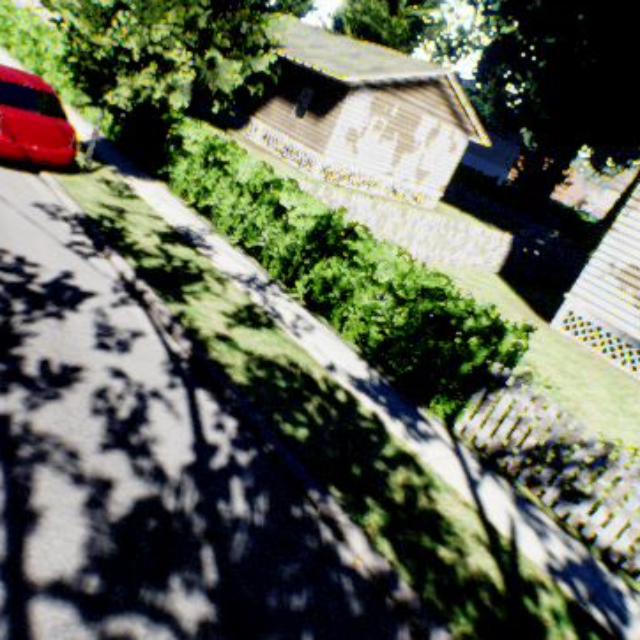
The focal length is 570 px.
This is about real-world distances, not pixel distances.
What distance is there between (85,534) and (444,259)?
17124 mm

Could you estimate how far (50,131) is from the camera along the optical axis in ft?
36.1

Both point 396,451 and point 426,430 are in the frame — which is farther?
point 426,430

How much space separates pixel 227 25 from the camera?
81.2 feet

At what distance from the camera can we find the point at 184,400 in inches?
262

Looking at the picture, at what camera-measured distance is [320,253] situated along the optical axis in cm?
1073

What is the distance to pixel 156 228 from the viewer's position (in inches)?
442

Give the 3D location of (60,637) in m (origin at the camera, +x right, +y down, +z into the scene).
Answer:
(-1.73, 2.12, 3.67)

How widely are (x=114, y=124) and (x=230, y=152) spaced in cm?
285

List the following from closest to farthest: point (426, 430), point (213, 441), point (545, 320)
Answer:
point (213, 441) < point (426, 430) < point (545, 320)

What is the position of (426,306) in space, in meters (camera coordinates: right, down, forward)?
(1.64, -0.21, 8.97)

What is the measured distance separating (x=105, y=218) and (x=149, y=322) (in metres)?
3.69

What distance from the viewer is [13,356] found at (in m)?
6.00

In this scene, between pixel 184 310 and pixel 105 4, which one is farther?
pixel 105 4

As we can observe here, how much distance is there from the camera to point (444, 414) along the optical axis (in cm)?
933

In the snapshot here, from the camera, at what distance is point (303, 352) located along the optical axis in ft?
29.3

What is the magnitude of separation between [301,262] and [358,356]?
255cm

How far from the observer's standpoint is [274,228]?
1139 cm

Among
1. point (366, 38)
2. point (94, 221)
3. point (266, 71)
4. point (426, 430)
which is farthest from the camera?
point (366, 38)

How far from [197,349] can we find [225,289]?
2.49 metres

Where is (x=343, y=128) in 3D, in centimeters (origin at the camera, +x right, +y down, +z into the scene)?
(103, -882, 2612)

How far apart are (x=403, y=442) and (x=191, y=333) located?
3.30m

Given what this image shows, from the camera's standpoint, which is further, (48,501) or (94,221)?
(94,221)
